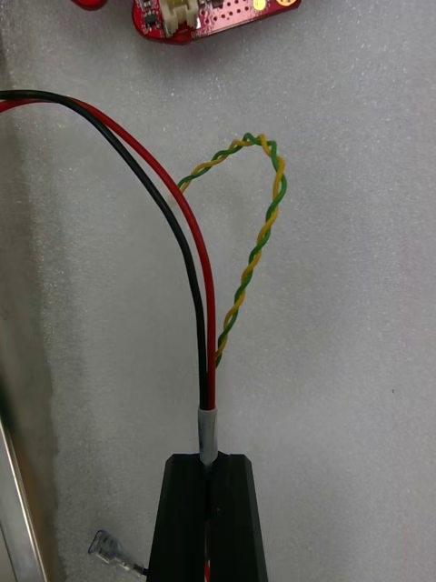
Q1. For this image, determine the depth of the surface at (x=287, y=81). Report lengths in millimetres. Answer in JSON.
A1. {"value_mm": 93}

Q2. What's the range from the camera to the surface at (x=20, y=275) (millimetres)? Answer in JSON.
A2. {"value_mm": 111}

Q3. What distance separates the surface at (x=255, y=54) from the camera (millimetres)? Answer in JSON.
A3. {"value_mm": 92}

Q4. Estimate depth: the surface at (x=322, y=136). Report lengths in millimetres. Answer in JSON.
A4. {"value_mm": 96}

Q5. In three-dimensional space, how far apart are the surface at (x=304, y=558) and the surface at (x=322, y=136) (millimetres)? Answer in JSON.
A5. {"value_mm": 148}

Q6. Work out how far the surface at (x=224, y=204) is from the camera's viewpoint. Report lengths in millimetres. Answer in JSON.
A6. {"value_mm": 103}

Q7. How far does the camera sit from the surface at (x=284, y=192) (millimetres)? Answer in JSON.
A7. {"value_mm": 99}

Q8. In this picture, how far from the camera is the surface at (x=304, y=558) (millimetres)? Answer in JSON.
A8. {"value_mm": 134}

